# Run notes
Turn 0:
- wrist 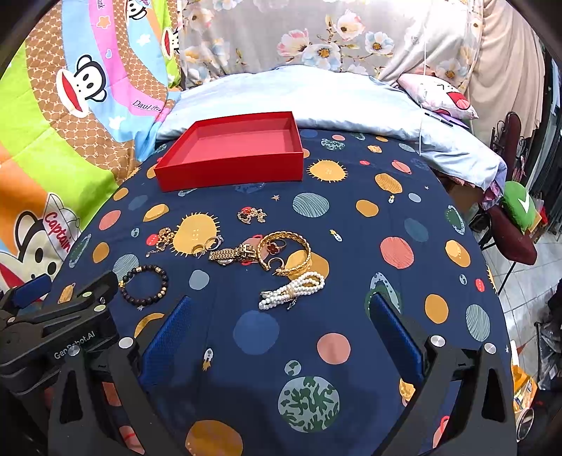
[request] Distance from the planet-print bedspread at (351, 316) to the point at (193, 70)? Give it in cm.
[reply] Straight line: 139.0 cm.
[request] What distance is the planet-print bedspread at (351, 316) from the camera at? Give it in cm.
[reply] Maybe 18.9 cm.
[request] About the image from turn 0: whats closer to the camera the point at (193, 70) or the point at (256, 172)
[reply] The nearer one is the point at (256, 172).
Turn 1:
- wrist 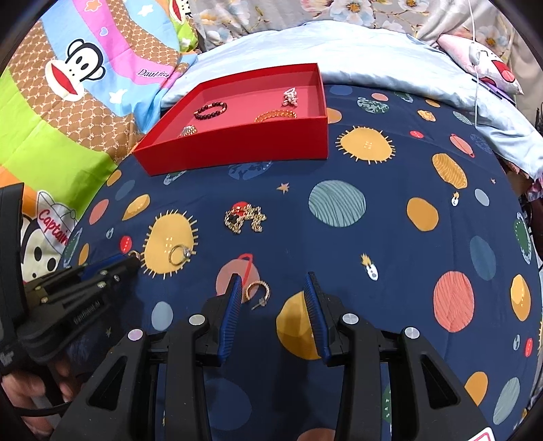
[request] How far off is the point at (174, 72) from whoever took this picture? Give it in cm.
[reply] Roughly 46.1 cm.
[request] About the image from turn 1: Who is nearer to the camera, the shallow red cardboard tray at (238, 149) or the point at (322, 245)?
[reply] The point at (322, 245) is closer.
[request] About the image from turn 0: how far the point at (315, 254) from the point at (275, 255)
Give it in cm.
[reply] That's roughly 4.4 cm.
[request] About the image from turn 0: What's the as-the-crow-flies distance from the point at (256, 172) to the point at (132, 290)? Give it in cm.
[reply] Estimated: 23.6 cm.
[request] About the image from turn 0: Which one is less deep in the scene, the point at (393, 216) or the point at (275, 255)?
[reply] The point at (275, 255), it seems.
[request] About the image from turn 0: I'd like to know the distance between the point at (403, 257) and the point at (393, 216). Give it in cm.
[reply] Looks like 7.1 cm.
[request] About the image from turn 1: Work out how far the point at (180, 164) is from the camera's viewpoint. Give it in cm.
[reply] That's 23.1 cm.
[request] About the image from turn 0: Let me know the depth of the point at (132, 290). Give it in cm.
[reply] Approximately 20.6 cm.
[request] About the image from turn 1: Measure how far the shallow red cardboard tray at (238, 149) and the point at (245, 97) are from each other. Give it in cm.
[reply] Best guess: 21.2 cm.
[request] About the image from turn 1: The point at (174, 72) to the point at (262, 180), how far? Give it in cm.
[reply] That's roughly 58.0 cm.
